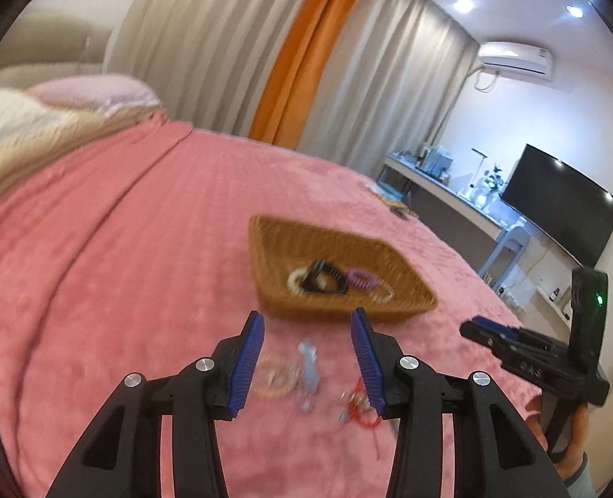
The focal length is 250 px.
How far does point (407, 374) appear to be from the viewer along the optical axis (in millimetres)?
70

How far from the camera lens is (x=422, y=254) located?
2.319ft

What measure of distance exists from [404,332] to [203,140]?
3.577 ft

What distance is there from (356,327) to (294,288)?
23.7 cm

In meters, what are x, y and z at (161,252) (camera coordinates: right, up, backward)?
(-0.209, -0.004, -0.319)

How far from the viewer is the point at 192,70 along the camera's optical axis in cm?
139.2

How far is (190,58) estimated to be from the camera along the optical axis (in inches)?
52.40

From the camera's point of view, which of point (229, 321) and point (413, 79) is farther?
point (413, 79)

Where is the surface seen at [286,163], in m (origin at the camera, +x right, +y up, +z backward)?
(-0.088, 0.380, -1.070)

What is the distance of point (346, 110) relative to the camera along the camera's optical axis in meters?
1.925

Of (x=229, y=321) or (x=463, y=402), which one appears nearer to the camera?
(x=463, y=402)

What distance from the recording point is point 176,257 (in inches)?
12.70

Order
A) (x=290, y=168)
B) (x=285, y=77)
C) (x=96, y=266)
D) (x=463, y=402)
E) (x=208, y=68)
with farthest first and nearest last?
(x=285, y=77), (x=208, y=68), (x=290, y=168), (x=96, y=266), (x=463, y=402)

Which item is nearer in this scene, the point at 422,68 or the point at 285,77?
the point at 285,77

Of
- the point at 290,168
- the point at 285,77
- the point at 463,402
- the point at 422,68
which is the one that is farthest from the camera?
the point at 422,68

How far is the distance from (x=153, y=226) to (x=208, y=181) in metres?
0.272

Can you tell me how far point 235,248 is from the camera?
399mm

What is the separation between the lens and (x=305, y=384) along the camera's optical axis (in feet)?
0.753

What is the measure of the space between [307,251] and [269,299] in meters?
0.170

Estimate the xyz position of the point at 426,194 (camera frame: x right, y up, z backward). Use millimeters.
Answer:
(1157, 537, -2191)

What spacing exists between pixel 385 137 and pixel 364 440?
2.409 meters

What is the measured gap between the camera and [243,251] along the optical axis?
0.397 m

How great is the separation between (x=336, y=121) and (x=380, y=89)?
0.529 meters
